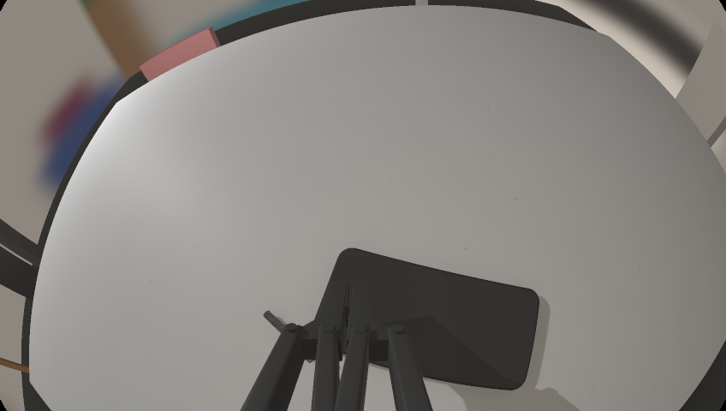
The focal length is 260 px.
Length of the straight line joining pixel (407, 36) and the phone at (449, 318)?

39.5 cm.

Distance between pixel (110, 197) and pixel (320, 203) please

34.6 cm.

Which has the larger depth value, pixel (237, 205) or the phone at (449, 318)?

Pixel (237, 205).

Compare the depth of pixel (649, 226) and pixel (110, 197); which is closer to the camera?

Pixel (649, 226).

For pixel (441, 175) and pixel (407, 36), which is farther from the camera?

Pixel (407, 36).

